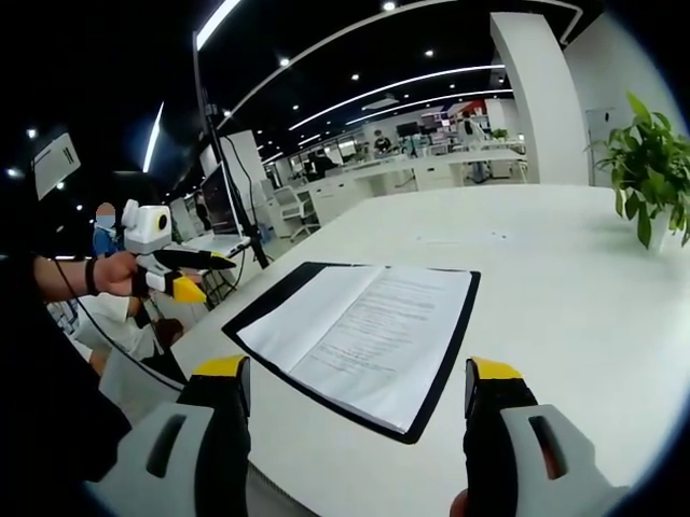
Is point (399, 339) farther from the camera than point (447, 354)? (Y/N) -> Y
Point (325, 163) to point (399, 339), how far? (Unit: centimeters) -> About 509.4 centimeters
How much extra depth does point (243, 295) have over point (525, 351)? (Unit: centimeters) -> About 39.2 centimeters
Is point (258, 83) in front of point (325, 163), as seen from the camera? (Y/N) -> Y
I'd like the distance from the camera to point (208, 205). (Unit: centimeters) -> About 71.8 centimeters
